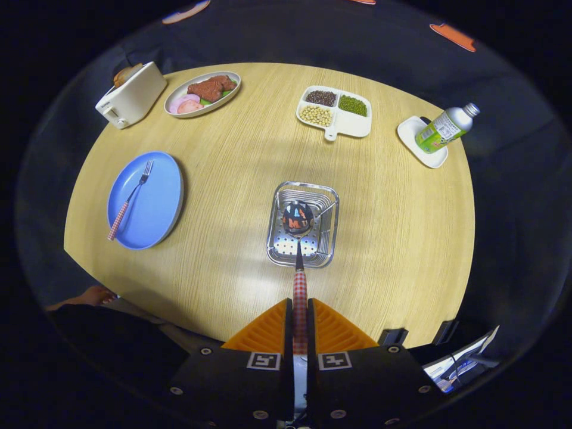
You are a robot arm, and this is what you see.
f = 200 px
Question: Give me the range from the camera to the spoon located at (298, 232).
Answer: around 10.7 inches

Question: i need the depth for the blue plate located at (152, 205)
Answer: around 12.2 inches

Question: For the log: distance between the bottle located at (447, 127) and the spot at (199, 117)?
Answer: around 20.1 inches

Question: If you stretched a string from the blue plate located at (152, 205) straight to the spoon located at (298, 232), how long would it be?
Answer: around 11.0 inches

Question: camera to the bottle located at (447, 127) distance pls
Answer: around 9.0 inches

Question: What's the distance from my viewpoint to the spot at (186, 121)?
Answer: around 14.2 inches

